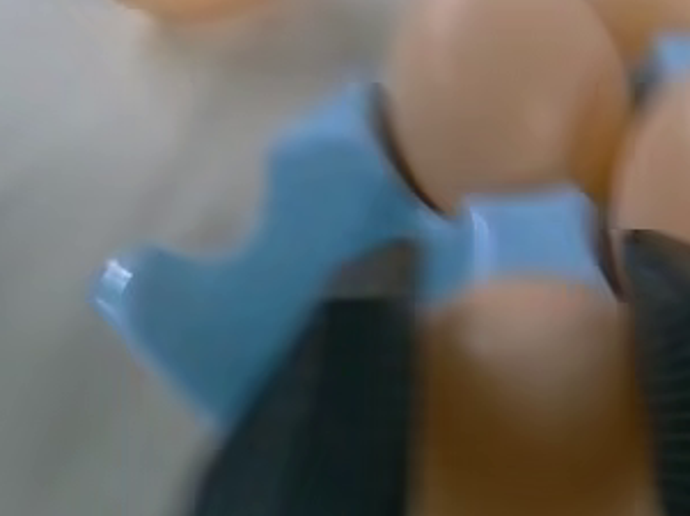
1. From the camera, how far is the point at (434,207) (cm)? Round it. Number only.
13
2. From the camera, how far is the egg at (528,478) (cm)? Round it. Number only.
9
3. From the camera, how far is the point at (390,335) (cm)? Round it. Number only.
8
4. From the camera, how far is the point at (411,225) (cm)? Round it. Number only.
13
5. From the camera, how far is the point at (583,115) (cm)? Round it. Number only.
12
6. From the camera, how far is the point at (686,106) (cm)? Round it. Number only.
11
